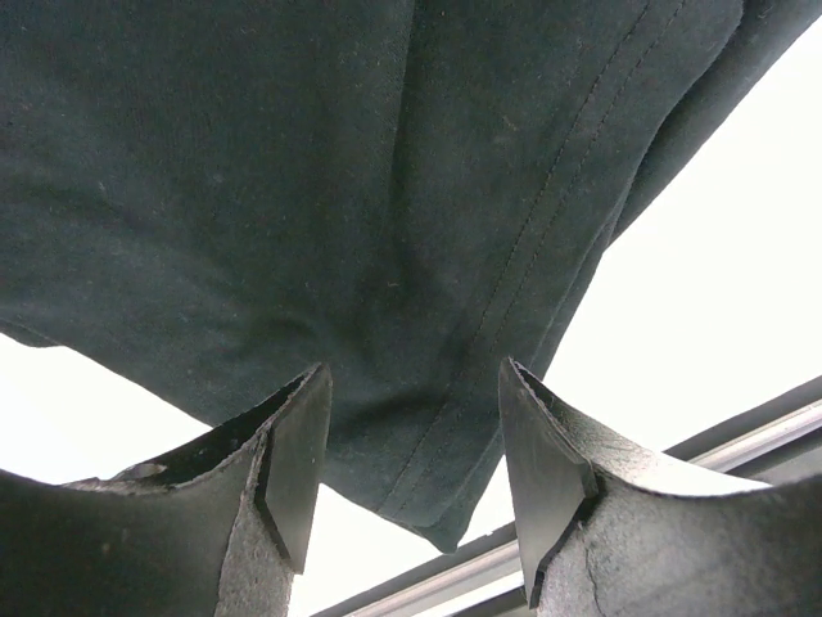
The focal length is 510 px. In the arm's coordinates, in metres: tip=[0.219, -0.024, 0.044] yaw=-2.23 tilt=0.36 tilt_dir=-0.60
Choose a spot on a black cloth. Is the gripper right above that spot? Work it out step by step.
Black cloth: pixel (254, 192)
Going straight down, the gripper lands at: (414, 338)
Offset right in the picture ~ -0.044 m
Offset up in the picture ~ 0.049 m
Picture right, in the arm's axes = (cos(yaw), sin(yaw)) = (cos(-2.23), sin(-2.23)) = (-0.612, -0.790)
Picture up, in the arm's axes = (-sin(yaw), cos(yaw)) = (0.790, -0.612)
Move = offset right * picture right + offset up * picture up = -0.044 * (-0.612, -0.790) + 0.049 * (0.790, -0.612) = (0.066, 0.005) m
Goal = tip + move = (0.219, -0.024) + (0.066, 0.005) = (0.285, -0.019) m
Length of the move = sqrt(0.066**2 + 0.005**2) = 0.066 m
Lined up (within 0.02 m)? 0.066 >= 0.02, so no
